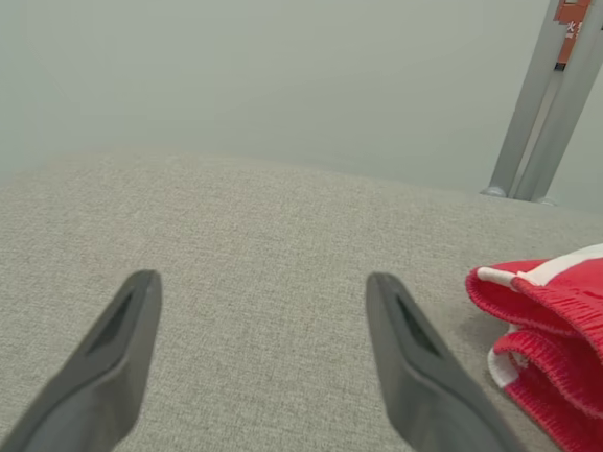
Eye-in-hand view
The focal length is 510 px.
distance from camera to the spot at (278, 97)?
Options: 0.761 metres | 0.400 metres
0.761 metres
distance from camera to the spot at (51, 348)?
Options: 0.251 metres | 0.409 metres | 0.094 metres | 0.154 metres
0.251 metres
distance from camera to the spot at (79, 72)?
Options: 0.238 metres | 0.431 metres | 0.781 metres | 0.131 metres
0.781 metres
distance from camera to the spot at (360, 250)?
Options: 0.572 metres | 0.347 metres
0.347 metres
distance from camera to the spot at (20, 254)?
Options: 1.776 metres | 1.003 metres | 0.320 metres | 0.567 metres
0.320 metres
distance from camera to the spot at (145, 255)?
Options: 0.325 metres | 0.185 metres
0.325 metres
